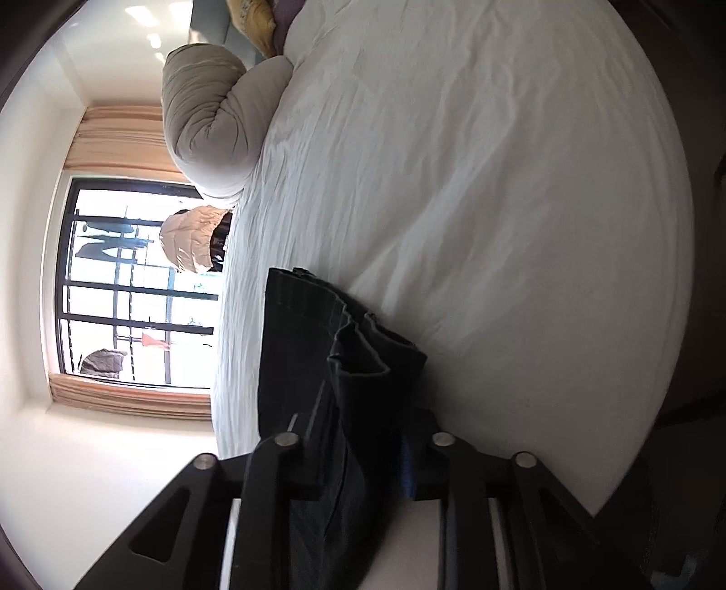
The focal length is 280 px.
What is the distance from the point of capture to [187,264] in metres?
1.840

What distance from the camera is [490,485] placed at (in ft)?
0.197

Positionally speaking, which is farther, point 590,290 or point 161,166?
point 161,166

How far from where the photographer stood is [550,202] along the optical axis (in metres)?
0.069

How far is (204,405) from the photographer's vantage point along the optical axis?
82.14 inches

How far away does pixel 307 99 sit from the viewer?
1.223 ft

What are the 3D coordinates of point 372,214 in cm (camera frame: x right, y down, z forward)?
(0.4, -5.7, 15.3)

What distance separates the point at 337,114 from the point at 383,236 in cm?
19.3

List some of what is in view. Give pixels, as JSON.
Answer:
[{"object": "bunched hems", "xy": [363, 363]}, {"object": "barred window", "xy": [127, 282]}]

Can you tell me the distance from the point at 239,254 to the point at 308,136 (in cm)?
49.6

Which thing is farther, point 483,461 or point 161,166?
point 161,166

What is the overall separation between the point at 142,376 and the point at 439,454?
9.679ft

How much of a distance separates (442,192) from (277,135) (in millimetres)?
658

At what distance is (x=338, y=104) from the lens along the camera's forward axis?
0.238 meters

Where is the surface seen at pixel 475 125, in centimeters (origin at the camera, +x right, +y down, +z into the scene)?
(4.8, -8.1, 9.3)

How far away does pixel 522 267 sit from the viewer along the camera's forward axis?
0.256ft

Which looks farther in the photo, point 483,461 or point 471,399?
point 471,399

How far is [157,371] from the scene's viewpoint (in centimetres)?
210.8
